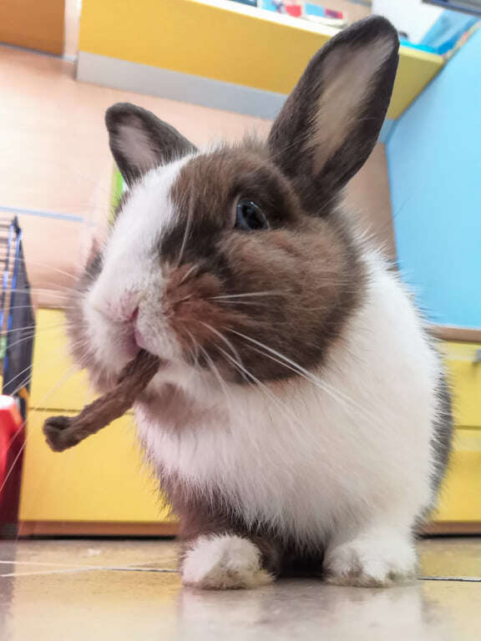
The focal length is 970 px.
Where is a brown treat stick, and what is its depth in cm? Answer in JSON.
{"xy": [103, 405], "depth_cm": 33.7}
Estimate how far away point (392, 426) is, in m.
0.383
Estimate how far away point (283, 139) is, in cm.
39.0
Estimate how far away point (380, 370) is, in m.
0.384
